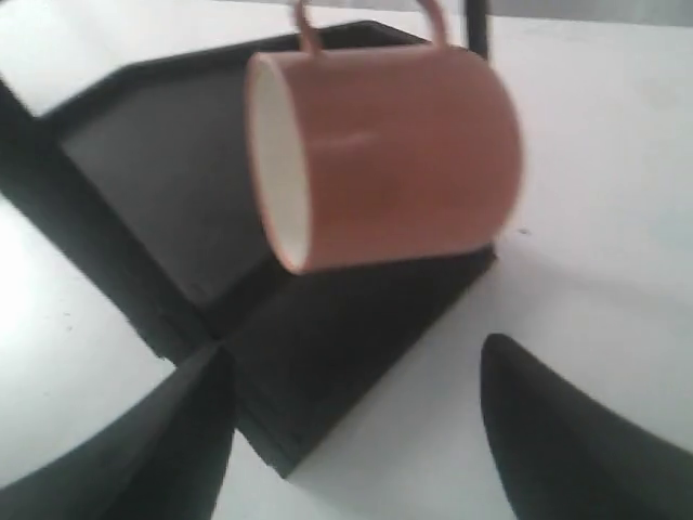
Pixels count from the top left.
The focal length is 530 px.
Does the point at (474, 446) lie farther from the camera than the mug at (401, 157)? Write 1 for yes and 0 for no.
1
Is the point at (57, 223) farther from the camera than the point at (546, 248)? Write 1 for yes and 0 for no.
0
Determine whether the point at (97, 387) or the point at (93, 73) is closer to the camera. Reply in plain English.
Of the point at (97, 387) and the point at (93, 73), nearest the camera position is the point at (97, 387).
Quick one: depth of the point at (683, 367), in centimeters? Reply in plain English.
In camera coordinates, the point at (683, 367) has a depth of 36.4 cm.
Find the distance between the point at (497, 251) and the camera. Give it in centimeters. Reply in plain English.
The point at (497, 251) lies at roughly 44.9 cm from the camera.
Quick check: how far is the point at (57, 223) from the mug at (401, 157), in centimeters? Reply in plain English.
A string stretched from the point at (57, 223) to the mug at (401, 157) would measure 11.2 cm.
